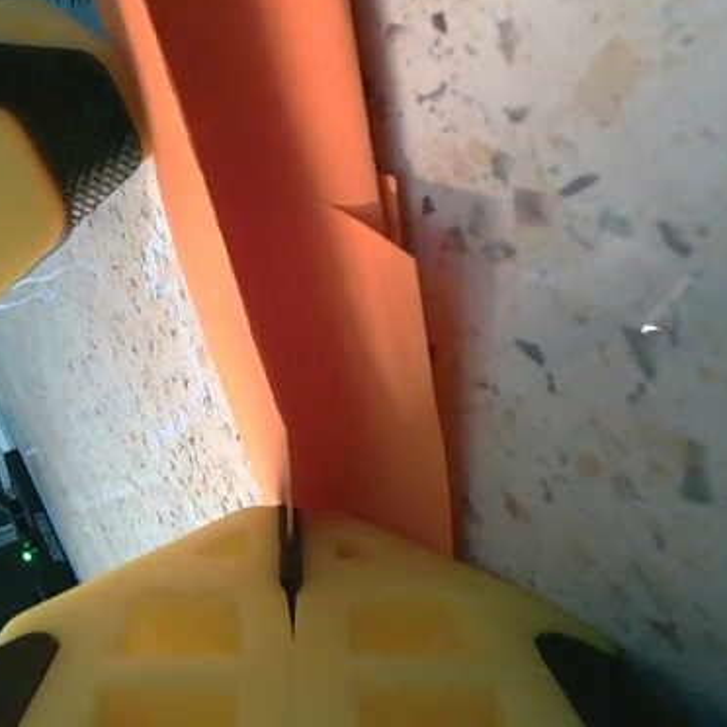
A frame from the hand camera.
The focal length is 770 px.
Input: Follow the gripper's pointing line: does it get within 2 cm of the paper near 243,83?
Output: no
